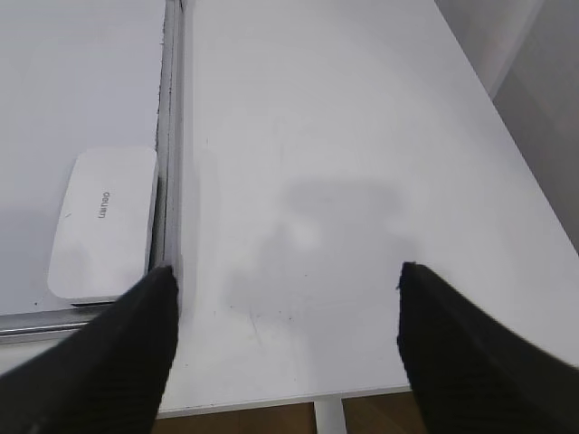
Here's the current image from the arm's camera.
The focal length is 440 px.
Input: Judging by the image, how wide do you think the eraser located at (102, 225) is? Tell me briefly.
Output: roughly 6.4 centimeters
